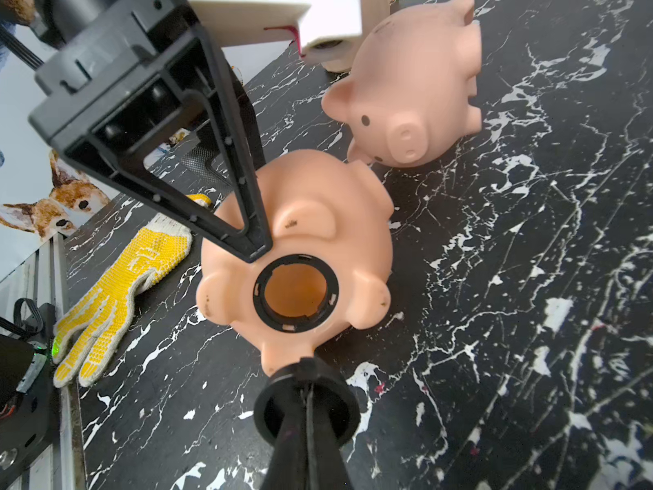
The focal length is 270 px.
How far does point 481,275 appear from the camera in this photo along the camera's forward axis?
18.2 centimetres

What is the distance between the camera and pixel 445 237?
0.675 feet

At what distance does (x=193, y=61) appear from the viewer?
81mm

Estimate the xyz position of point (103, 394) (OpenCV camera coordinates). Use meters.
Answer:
(-0.197, 0.123, 0.227)

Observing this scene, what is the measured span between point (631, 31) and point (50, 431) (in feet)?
1.976

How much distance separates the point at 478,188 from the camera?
0.220 metres

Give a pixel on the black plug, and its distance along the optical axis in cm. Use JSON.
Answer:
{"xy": [345, 413], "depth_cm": 8.1}

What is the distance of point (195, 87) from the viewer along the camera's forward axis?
8.4cm

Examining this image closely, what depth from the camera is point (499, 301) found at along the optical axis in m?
0.170

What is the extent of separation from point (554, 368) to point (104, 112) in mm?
212

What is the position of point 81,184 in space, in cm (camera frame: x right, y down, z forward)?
(-45.9, -10.6, 48.3)

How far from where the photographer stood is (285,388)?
84 millimetres

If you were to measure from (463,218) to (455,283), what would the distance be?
5.2cm

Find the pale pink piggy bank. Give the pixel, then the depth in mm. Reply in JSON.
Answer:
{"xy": [416, 93], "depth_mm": 187}

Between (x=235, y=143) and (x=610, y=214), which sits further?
(x=610, y=214)

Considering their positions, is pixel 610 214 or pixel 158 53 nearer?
pixel 158 53

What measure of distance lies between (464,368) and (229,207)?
0.489 ft

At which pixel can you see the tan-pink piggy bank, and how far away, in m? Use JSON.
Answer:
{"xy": [309, 220], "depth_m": 0.124}

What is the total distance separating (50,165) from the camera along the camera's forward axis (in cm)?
44.7

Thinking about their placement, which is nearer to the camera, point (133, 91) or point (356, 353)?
point (133, 91)
